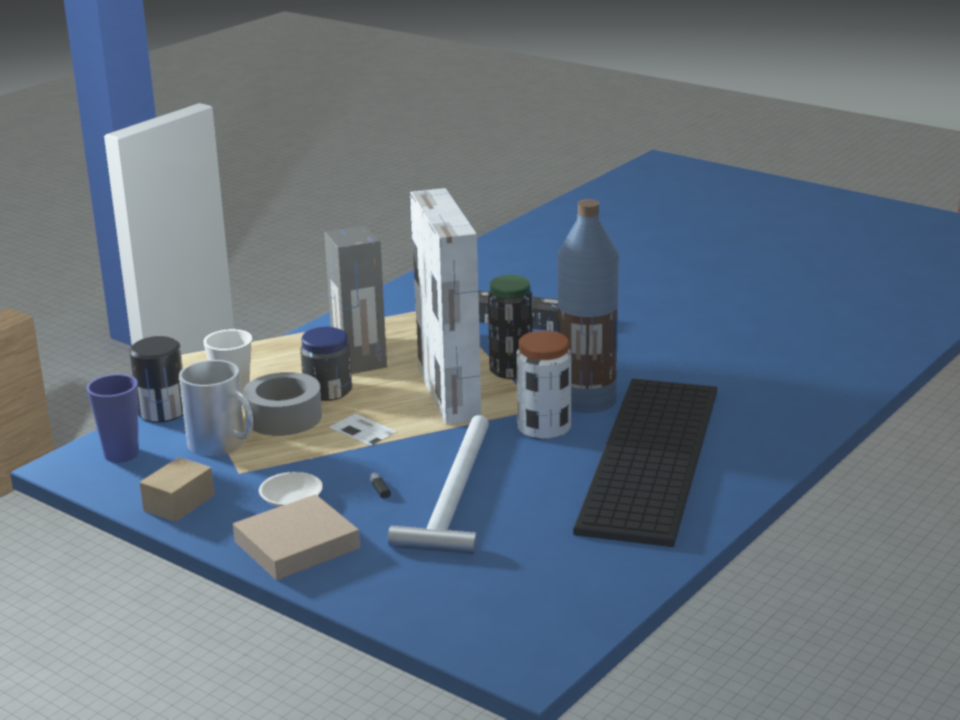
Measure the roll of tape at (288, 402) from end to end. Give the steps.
True span ≈ 10.0 cm
Opposite edges: (250, 406), (320, 400)
Apparent span = sqrt((320 - 250)^2 + (406 - 400)^2) = 70 px
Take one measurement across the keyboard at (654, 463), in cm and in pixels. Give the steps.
True span ≈ 13.0 cm
Opposite edges: (604, 449), (693, 474)
Apparent span = sqrt((693 - 604)^2 + (474 - 449)^2) = 92 px
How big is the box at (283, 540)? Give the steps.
True span ≈ 12.7 cm
Opposite edges: (249, 553), (344, 519)
Apparent span = sqrt((344 - 249)^2 + (553 - 519)^2) = 101 px
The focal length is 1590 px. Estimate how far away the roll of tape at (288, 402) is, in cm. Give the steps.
Depth = focal length * true span / apparent span = 1590 * 10.0 / 70 = 227.1 cm
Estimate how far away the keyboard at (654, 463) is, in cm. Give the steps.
Depth = focal length * true span / apparent span = 1590 * 13.0 / 92 = 224.7 cm
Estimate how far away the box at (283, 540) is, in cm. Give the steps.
Depth = focal length * true span / apparent span = 1590 * 12.7 / 101 = 199.9 cm
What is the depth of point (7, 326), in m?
3.847
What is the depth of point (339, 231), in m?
2.426
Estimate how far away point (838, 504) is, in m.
3.847
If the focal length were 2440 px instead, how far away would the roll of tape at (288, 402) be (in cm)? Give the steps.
Depth = focal length * true span / apparent span = 2440 * 10.0 / 70 = 348.6 cm
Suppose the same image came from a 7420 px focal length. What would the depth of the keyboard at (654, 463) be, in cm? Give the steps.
Depth = focal length * true span / apparent span = 7420 * 13.0 / 92 = 1048.5 cm
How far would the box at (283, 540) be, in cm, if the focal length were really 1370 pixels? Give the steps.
Depth = focal length * true span / apparent span = 1370 * 12.7 / 101 = 172.3 cm
